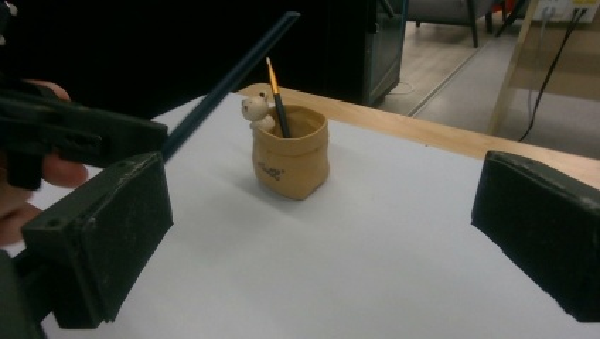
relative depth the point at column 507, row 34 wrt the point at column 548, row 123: 55.8 in
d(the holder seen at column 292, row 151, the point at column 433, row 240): 5.9 in
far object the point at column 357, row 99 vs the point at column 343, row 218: the point at column 357, row 99
